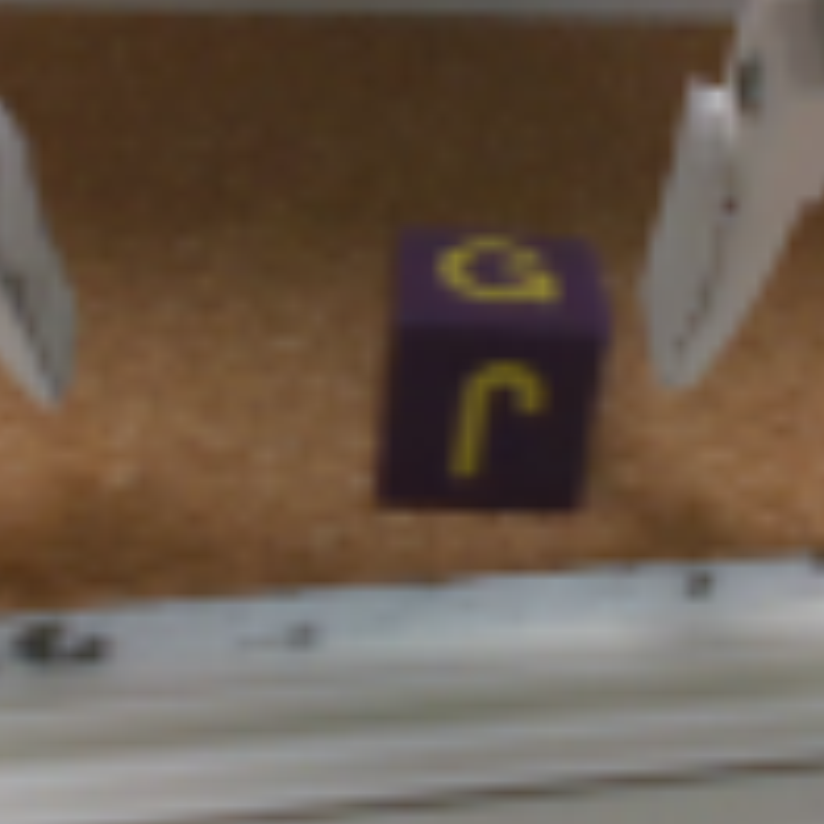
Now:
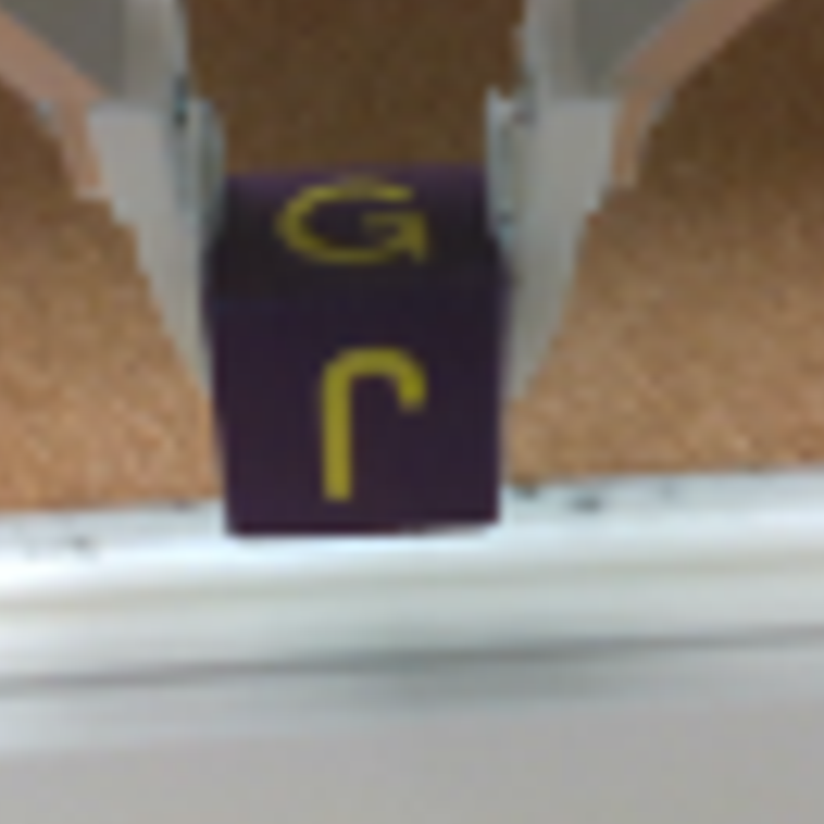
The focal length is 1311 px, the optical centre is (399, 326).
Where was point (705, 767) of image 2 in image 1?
out of view
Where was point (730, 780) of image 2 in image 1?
out of view
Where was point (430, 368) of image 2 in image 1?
moved
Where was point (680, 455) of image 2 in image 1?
out of view
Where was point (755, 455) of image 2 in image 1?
out of view
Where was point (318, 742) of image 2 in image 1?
out of view
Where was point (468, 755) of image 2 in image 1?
out of view
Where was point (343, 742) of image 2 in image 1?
out of view
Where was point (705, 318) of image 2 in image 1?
out of view
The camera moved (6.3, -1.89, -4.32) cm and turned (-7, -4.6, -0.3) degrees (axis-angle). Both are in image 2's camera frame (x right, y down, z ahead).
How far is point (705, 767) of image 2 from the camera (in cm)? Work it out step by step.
Match in image 1: out of view, so can't triangulate
Depth by eye ≈ 22.7 cm
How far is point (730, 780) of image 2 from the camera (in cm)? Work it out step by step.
Match in image 1: out of view, so can't triangulate
Depth by eye ≈ 22.6 cm
